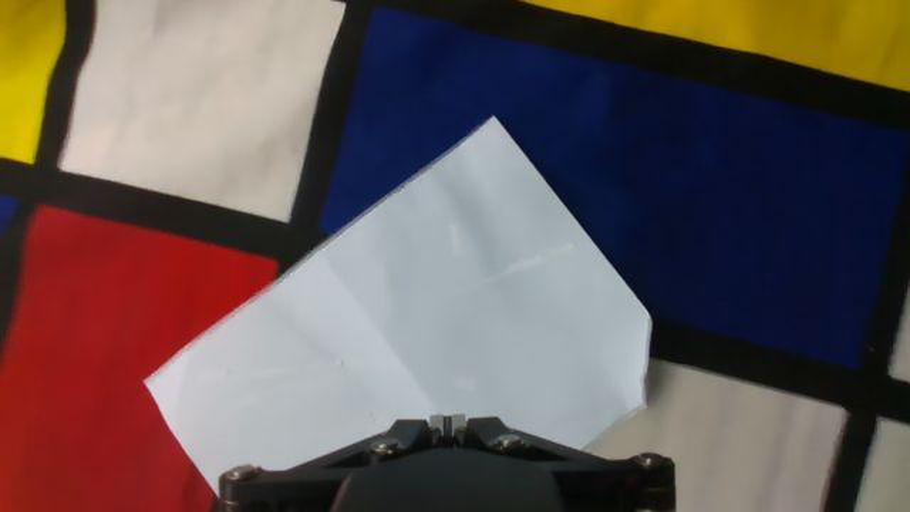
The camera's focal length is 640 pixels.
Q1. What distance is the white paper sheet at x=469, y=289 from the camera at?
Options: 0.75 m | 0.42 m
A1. 0.42 m

